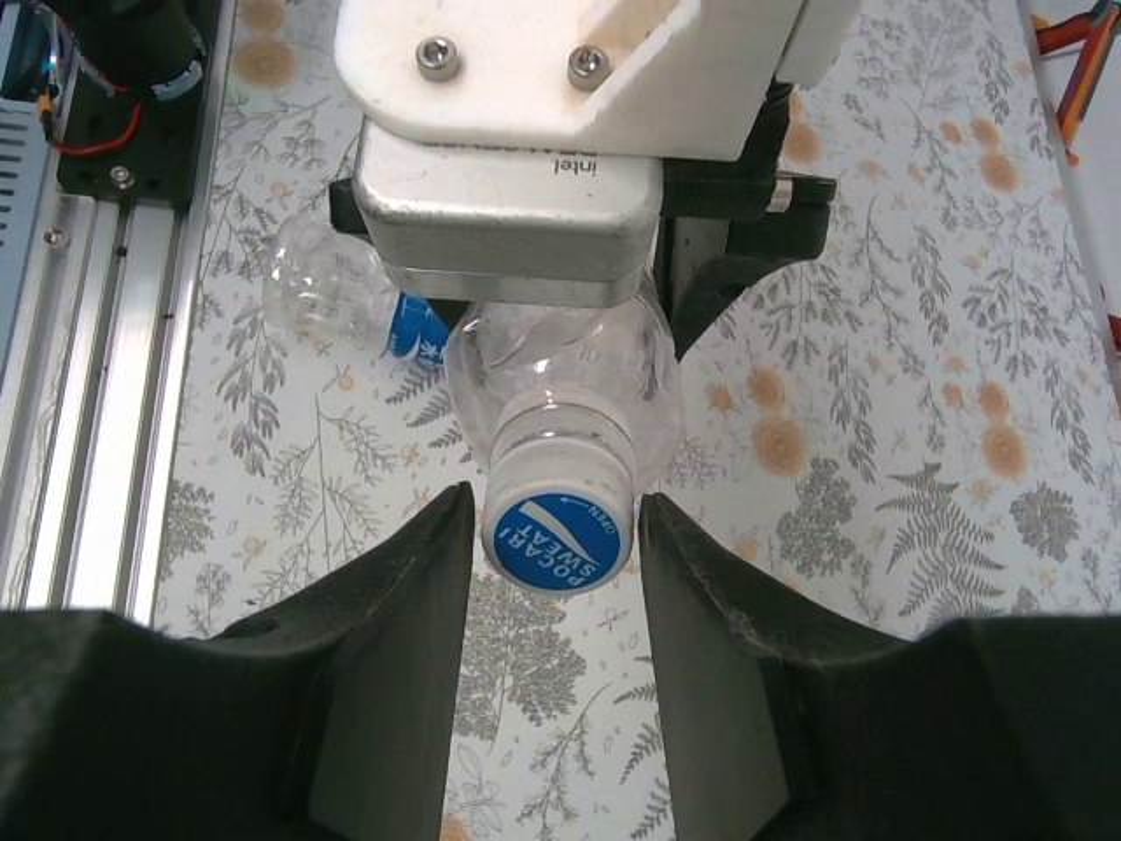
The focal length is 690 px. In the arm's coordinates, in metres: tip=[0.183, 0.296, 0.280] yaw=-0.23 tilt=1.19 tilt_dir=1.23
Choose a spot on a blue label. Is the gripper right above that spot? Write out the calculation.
Blue label: pixel (557, 542)
Where the gripper would land: (555, 506)
Error right in the picture ≈ -0.004 m
Error up in the picture ≈ -0.010 m
Picture right, in the arm's axes = (cos(yaw), sin(yaw)) = (cos(-0.23), sin(-0.23)) = (0.974, -0.228)
Picture up, in the arm's axes = (-sin(yaw), cos(yaw)) = (0.228, 0.974)
Move = error right × picture right + error up × picture up = -0.004 × (0.974, -0.228) + (-0.010) × (0.228, 0.974) = (-0.006, -0.009) m
Goal = tip + move = (0.183, 0.296) + (-0.006, -0.009) = (0.177, 0.287) m
Distance to move = √((-0.006)² + (-0.009)²) = 0.011 m
Lined up (within 0.02 m)? 0.011 < 0.02, so yes
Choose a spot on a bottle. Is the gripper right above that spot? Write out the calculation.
Bottle: pixel (566, 395)
Where the gripper would land: (555, 506)
Error right in the picture ≈ 0.000 m
Error up in the picture ≈ 0.023 m
Picture right, in the arm's axes = (cos(yaw), sin(yaw)) = (cos(-0.23), sin(-0.23)) = (0.974, -0.228)
Picture up, in the arm's axes = (-sin(yaw), cos(yaw)) = (0.228, 0.974)
Move = error right × picture right + error up × picture up = 0.000 × (0.974, -0.228) + 0.023 × (0.228, 0.974) = (0.005, 0.022) m
Goal = tip + move = (0.183, 0.296) + (0.005, 0.022) = (0.188, 0.318) m
Distance to move = √(0.005² + 0.022²) = 0.023 m
Lined up (within 0.02 m)? 0.023 ≥ 0.02, so no
